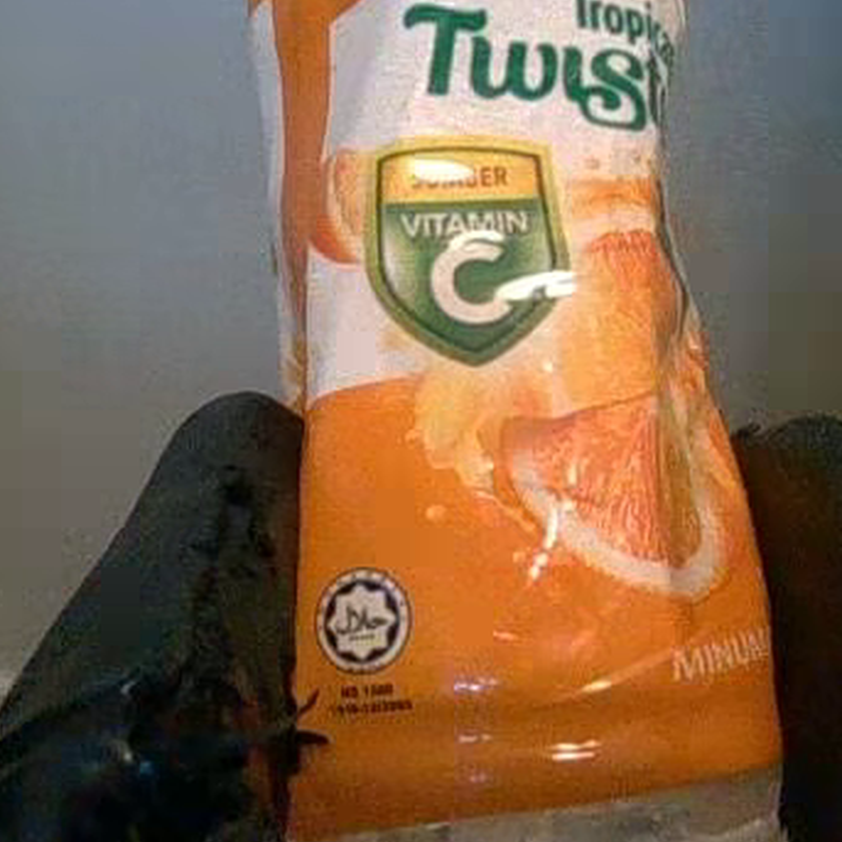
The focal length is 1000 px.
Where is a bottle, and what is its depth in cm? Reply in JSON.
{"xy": [533, 634], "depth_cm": 7.3}
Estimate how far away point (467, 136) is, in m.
0.088
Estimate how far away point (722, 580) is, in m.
0.080
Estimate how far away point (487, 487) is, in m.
0.078
